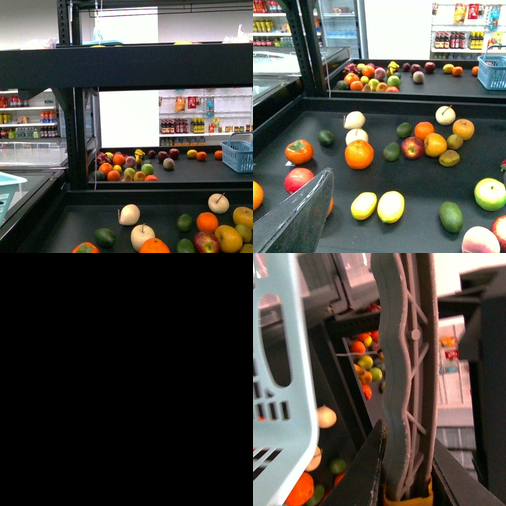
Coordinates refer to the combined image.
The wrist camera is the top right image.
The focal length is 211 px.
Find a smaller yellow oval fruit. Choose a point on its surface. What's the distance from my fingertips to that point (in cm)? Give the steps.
Where the fingertips would meet: pixel (416, 176), depth: about 10.0 cm
Smaller yellow oval fruit: pixel (363, 205), depth: about 54.3 cm
Ahead = object depth - fingertip depth = 54.3 - 10.0 = 44.3 cm
Right of the fingertips: about -10.2 cm
Down from the fingertips: about 17.6 cm
Total distance = sqrt(ahead^2 + right^2 + down^2) = sqrt(44.3^2 + (-10.2)^2 + 17.6^2) = 48.7 cm
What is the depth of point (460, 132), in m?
0.835
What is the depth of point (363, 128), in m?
0.941
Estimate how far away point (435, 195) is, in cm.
61.7
